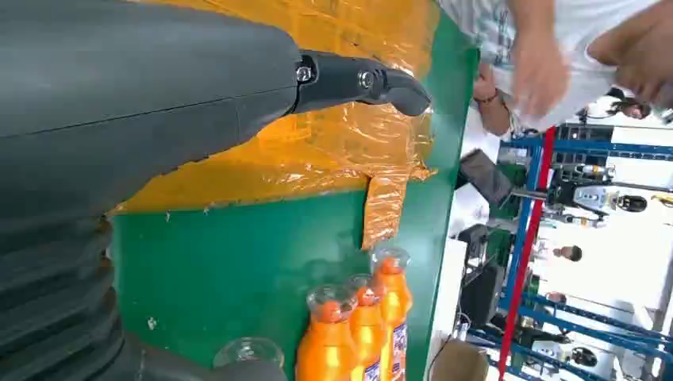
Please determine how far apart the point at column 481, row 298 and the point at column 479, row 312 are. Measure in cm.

~4.6 cm

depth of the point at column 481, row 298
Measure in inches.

~43.3 in

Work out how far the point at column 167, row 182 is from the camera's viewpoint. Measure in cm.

~24.7 cm

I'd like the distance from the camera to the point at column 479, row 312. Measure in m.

~1.103 m

